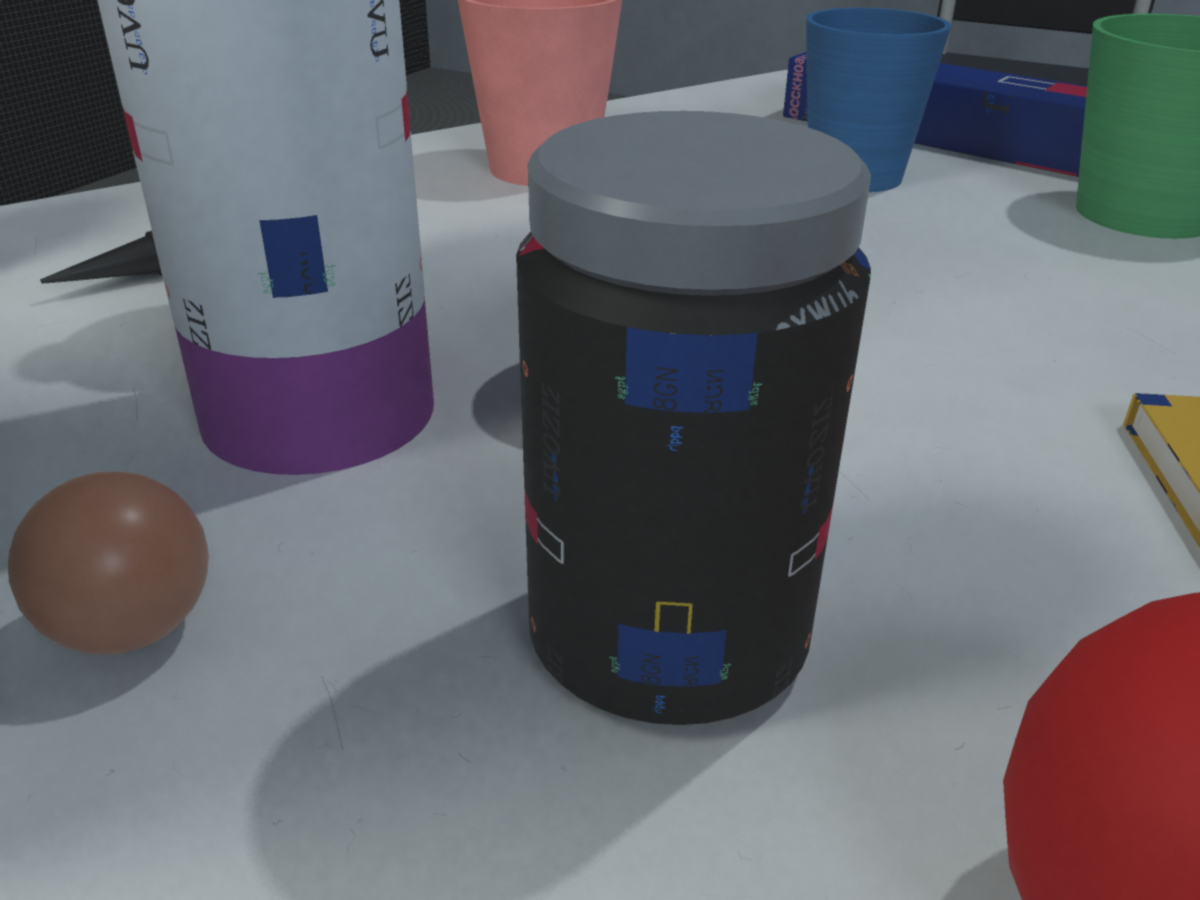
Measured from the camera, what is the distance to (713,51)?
3531 mm

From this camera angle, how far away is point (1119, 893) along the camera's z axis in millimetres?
146

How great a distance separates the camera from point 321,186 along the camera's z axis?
27.1 centimetres

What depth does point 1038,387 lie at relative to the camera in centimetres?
36.5

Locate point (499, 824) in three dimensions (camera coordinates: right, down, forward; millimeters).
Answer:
(-20, 76, 210)

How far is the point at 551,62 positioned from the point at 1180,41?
0.306 meters

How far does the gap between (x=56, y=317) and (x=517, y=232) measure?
0.197 metres

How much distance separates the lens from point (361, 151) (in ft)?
0.900

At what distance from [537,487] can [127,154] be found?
10.460 feet

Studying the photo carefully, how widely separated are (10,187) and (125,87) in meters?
2.867

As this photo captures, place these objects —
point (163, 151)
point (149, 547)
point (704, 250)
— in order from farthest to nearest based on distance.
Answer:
1. point (163, 151)
2. point (149, 547)
3. point (704, 250)

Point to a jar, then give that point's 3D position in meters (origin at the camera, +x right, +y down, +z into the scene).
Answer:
(685, 402), at (0.015, -0.008, 0.181)

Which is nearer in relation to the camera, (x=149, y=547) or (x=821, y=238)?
(x=821, y=238)

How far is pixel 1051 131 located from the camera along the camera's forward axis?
0.558 m

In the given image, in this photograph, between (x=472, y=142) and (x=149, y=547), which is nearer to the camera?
(x=149, y=547)

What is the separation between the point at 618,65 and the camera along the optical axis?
3718 mm

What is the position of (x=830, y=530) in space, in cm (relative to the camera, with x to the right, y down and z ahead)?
(6.5, 2.3, 29.4)

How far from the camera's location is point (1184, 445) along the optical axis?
31.0cm
